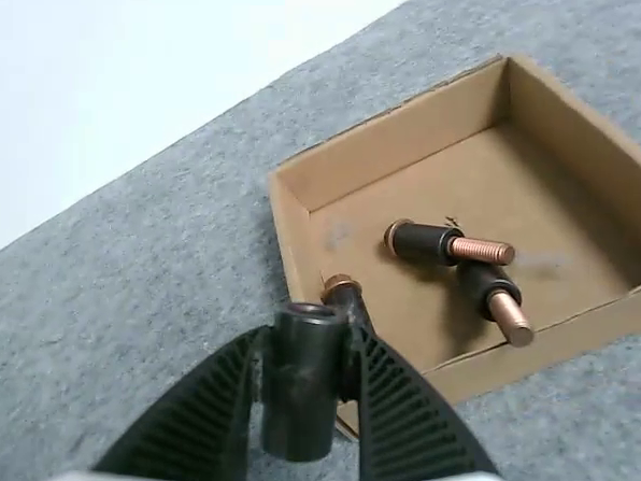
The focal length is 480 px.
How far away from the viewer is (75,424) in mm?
266

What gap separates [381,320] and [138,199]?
0.848ft

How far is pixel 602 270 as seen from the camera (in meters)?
0.202

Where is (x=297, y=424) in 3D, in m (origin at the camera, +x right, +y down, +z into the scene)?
(-0.005, 0.042, 0.111)

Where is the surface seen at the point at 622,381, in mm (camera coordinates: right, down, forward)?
(110, 51, 173)

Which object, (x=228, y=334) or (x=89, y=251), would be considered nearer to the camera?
(x=228, y=334)

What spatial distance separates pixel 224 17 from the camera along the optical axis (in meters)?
0.410

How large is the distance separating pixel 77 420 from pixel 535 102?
29.7 centimetres

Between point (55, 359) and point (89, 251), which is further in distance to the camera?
point (89, 251)

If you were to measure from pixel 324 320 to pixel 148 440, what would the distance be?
43 millimetres

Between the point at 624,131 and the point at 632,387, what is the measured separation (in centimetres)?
14.3

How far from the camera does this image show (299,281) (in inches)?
8.50

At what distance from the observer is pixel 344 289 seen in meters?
0.230

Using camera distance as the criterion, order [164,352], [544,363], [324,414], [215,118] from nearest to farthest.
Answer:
[324,414] → [544,363] → [164,352] → [215,118]

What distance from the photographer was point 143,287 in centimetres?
32.3

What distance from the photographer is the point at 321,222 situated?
29.4cm

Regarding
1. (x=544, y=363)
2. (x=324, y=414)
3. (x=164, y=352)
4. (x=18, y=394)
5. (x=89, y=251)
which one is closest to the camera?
(x=324, y=414)

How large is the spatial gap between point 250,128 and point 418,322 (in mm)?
251

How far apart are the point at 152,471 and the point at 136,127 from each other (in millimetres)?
404

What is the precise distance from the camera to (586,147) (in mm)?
217

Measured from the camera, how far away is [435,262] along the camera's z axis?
8.82 inches

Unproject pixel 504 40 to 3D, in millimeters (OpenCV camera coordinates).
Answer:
(133, -144, 349)

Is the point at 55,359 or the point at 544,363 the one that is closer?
the point at 544,363
